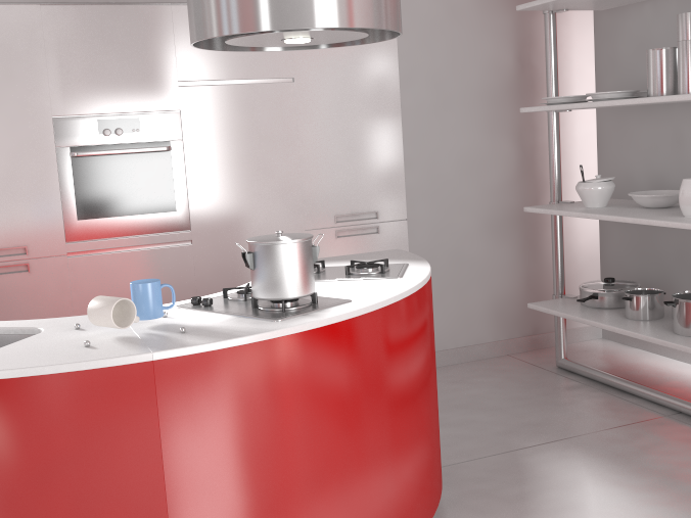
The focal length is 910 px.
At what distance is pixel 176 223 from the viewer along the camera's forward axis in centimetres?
456

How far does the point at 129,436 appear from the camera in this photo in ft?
7.08

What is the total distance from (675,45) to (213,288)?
8.47 ft

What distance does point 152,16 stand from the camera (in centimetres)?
441

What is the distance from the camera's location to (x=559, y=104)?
428cm

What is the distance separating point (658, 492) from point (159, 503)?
192 centimetres

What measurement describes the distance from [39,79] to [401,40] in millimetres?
1867

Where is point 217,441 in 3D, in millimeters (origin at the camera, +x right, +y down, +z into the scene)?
(-314, 450, 2245)

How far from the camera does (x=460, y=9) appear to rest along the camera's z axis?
197 inches

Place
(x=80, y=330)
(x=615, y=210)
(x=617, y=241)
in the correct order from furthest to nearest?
(x=617, y=241)
(x=615, y=210)
(x=80, y=330)

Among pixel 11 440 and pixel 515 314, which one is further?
pixel 515 314

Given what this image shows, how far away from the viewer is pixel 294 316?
245 cm

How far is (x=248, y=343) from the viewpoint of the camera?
7.43ft

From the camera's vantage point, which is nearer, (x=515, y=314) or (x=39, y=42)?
(x=39, y=42)

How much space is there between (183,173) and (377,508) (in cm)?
242

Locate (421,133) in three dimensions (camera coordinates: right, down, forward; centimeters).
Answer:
(42, -70, 500)

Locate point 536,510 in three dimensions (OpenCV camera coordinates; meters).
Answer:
(0.68, 0.89, 3.19)

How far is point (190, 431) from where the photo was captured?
87.1 inches

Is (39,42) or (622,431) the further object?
(39,42)

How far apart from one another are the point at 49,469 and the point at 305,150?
113 inches

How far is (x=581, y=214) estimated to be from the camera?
422 cm

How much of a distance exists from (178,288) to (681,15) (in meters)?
2.66

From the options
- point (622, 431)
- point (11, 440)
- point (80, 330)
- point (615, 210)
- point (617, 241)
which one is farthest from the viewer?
point (617, 241)
